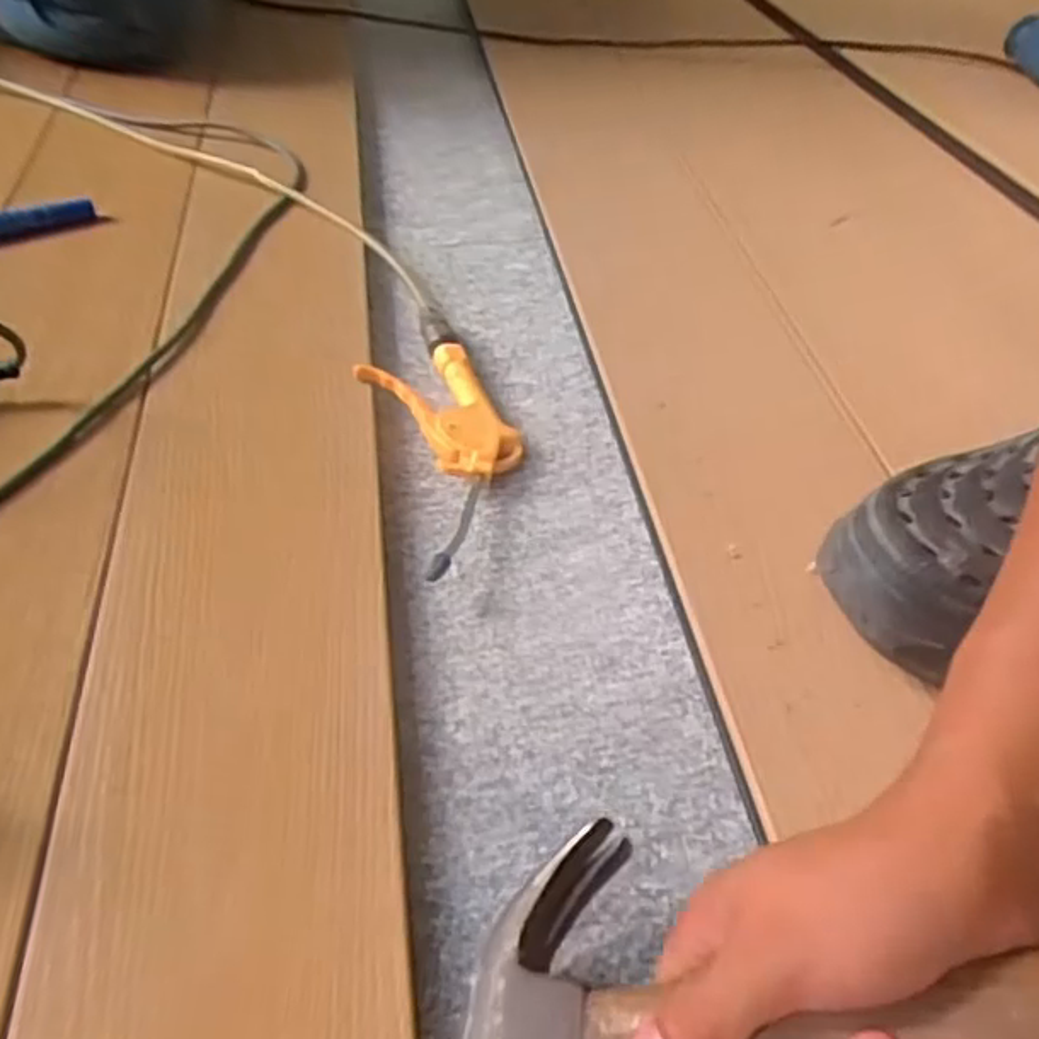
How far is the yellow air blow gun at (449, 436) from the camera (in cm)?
62.5
